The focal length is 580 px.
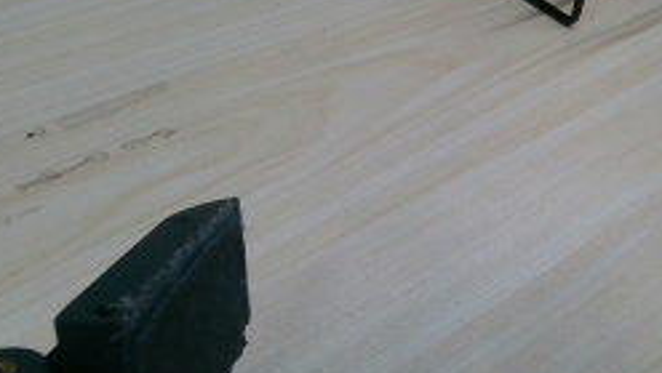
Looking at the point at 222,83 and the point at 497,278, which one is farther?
the point at 222,83

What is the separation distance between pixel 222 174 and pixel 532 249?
10.8 centimetres

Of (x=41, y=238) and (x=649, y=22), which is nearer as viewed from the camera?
(x=41, y=238)

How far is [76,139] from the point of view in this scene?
224mm

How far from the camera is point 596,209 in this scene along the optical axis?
0.19m

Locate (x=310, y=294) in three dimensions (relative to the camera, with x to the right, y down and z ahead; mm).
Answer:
(-5, 32, 174)

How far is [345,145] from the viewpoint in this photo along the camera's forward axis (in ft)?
0.70

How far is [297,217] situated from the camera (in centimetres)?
19.3

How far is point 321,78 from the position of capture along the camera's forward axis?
0.784 feet

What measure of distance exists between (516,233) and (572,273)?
0.86 inches

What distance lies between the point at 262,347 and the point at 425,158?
3.41 inches

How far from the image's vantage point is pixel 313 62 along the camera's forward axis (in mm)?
246

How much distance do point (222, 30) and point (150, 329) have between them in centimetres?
21.3

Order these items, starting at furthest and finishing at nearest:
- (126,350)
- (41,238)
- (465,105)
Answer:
(465,105) > (41,238) > (126,350)

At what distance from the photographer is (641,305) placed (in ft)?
0.53

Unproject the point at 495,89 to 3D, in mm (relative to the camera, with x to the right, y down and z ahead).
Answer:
(67, -40, 229)

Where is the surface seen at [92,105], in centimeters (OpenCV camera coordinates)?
(-8.9, -3.1, 23.6)

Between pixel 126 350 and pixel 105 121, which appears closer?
pixel 126 350

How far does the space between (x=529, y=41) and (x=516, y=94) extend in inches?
1.50

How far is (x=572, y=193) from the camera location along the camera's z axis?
0.625 ft

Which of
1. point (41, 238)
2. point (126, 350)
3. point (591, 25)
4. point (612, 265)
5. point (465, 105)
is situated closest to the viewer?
point (126, 350)

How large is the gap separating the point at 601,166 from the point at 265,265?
0.401ft

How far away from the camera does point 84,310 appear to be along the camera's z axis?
7.0 cm
